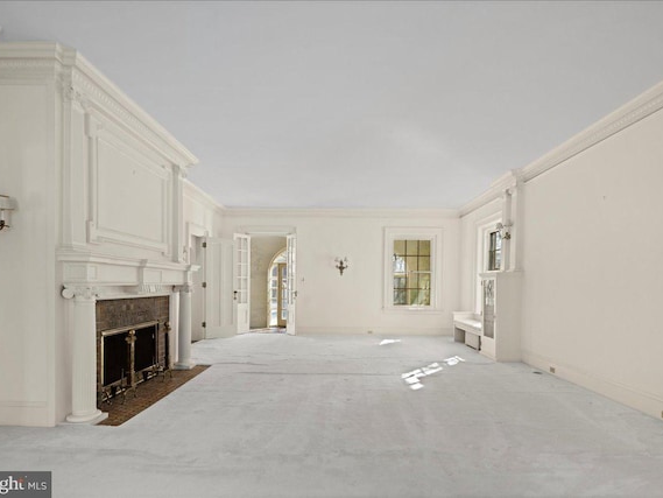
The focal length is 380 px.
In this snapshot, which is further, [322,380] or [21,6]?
[322,380]

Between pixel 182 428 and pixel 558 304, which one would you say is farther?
pixel 558 304

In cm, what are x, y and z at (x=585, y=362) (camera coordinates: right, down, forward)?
(278, 124, 402)

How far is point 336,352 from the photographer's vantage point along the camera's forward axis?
6098mm

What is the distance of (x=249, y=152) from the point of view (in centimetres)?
459

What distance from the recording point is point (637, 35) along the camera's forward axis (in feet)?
7.61

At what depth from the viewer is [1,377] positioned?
2.91 meters

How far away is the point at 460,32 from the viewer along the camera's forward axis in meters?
2.35

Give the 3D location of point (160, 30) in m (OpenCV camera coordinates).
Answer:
(-1.08, -1.38, 2.41)

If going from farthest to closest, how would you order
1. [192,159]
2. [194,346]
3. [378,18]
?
[194,346], [192,159], [378,18]

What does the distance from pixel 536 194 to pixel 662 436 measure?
324cm

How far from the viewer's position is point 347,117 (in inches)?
139

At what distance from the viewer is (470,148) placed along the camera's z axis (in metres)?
4.34

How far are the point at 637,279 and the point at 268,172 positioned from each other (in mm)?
4426

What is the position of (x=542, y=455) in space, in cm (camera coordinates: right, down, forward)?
(143, 140, 250)

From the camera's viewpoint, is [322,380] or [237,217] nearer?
[322,380]

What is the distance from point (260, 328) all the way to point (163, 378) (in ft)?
18.0

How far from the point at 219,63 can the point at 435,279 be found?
21.7 feet

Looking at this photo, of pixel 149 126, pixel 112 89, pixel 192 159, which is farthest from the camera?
pixel 192 159

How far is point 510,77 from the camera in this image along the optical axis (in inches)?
112

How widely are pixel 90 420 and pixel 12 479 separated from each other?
0.76 meters

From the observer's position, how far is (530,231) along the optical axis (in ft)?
17.2

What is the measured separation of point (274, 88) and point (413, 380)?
3454mm
